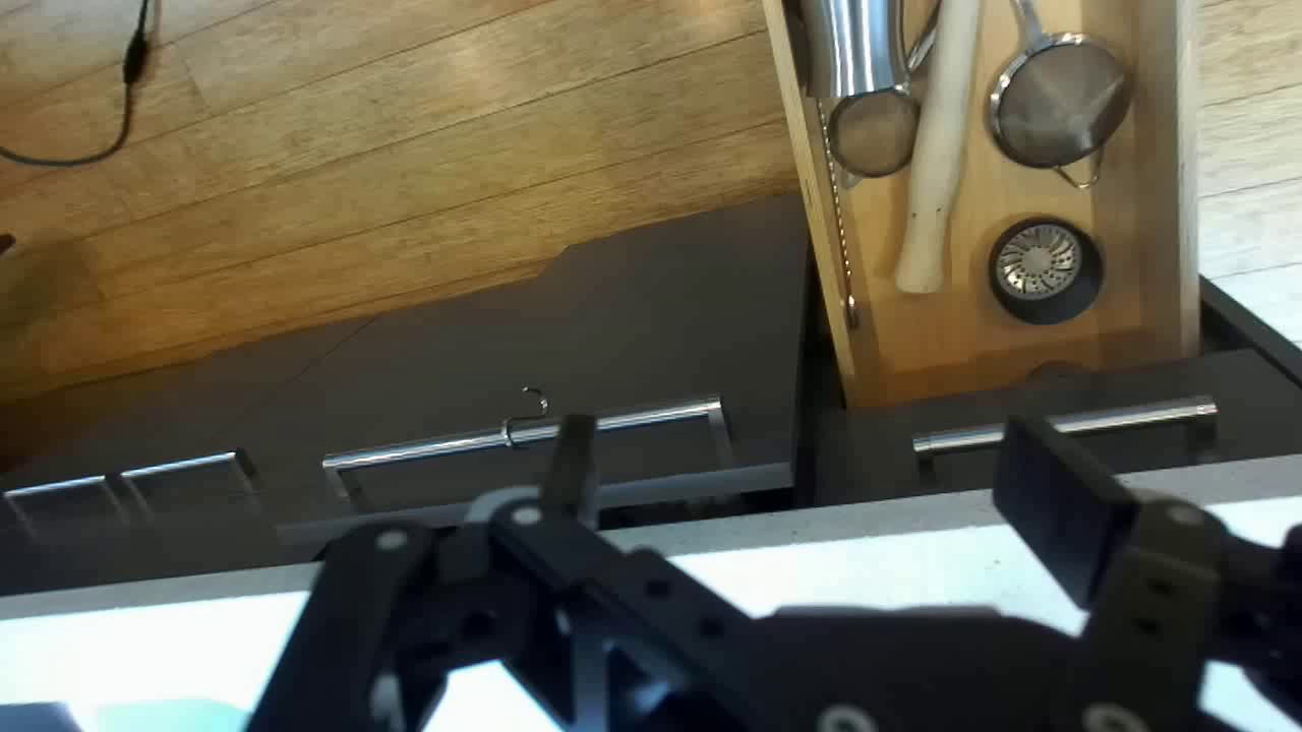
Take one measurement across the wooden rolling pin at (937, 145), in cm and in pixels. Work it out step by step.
Actual size ≈ 3.8 cm
Endpoints: (915, 142), (965, 150)
Size in the image = √((965 - 915)² + (150 - 142)²) = 51 px
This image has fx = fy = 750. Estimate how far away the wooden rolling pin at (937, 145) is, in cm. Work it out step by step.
Depth = focal length × actual size / size in the image = 750 × 3.8 / 51 = 55.9 cm
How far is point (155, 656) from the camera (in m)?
0.600
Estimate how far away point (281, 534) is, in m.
0.606
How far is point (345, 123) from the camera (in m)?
1.126
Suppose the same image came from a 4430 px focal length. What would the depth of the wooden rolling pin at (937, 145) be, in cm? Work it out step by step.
Depth = focal length × actual size / size in the image = 4430 × 3.8 / 51 = 330.1 cm
